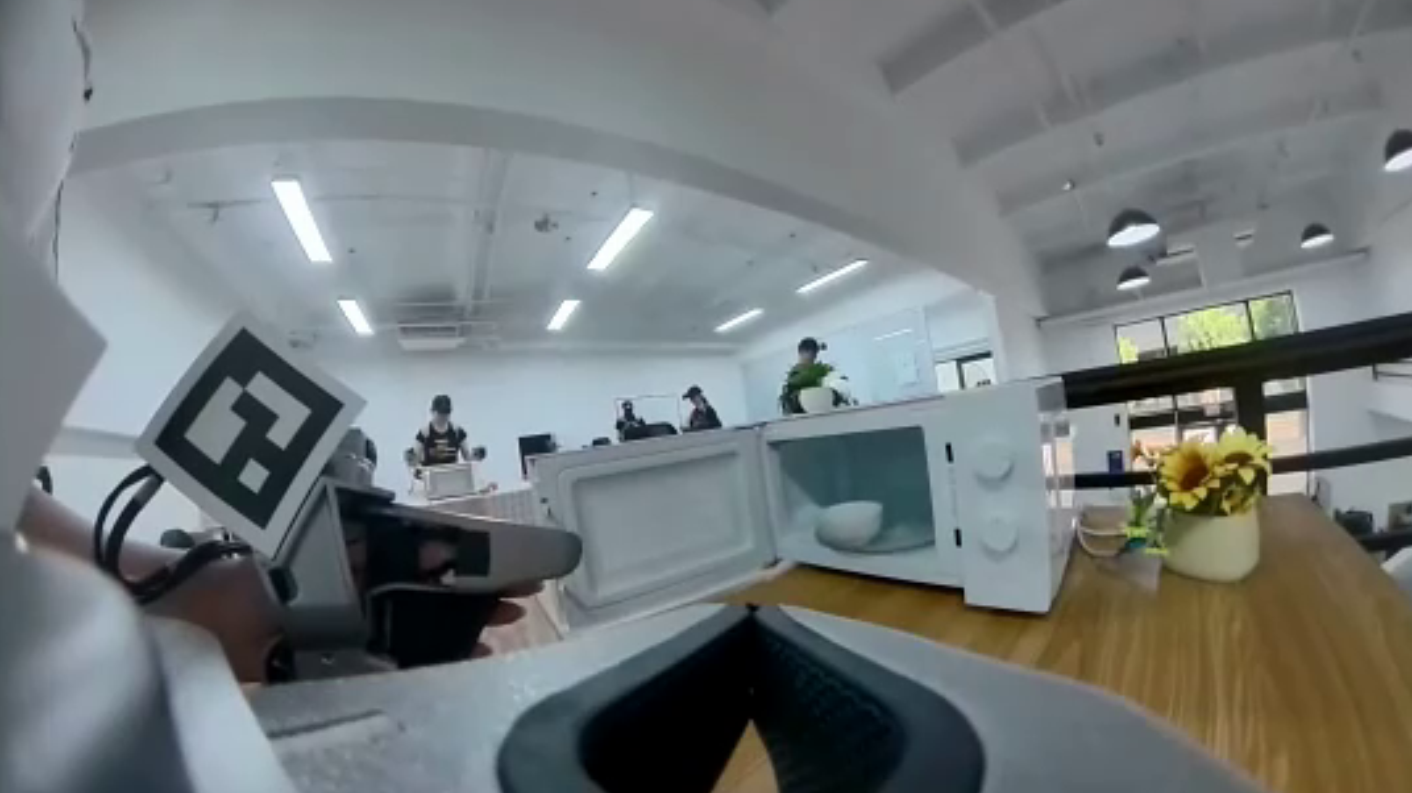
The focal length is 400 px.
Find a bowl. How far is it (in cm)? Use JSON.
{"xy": [854, 525], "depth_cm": 57.6}
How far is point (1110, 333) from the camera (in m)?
4.579
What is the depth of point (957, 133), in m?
3.276
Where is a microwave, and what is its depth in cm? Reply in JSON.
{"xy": [978, 486], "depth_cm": 39.4}
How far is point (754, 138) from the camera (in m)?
1.736
